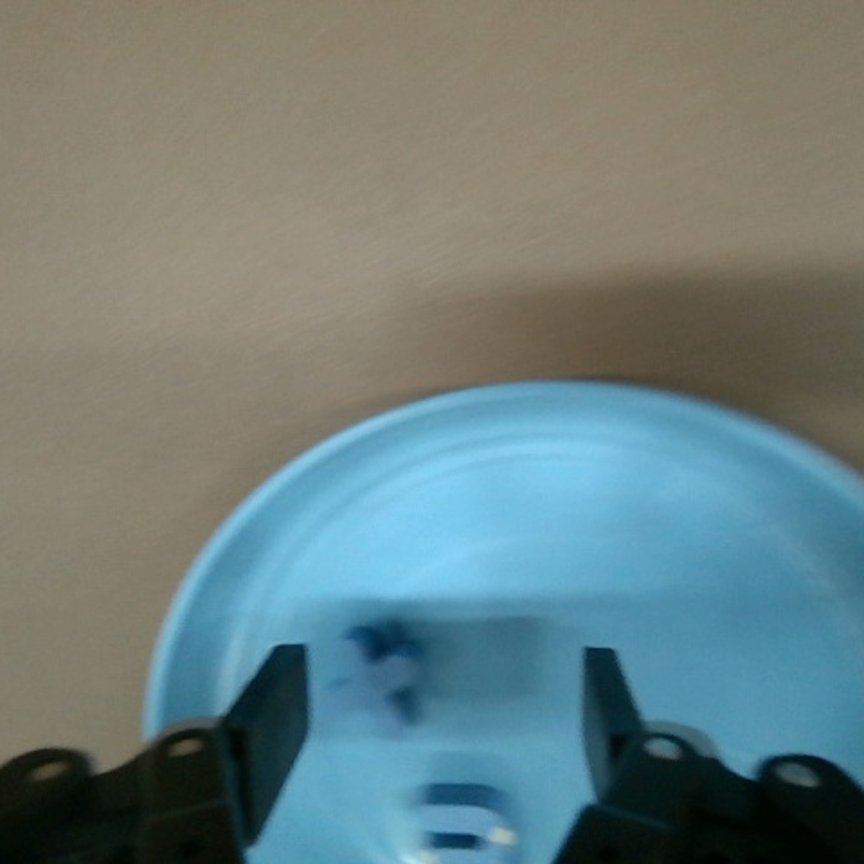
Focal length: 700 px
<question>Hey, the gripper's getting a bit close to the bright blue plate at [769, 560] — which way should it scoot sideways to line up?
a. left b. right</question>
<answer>b. right</answer>
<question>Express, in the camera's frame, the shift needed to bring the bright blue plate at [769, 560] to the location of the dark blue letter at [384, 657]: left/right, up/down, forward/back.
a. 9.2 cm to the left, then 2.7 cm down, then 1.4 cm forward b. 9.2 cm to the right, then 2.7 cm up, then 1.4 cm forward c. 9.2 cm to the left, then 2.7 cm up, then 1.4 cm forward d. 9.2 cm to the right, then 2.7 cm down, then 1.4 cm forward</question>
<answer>a. 9.2 cm to the left, then 2.7 cm down, then 1.4 cm forward</answer>
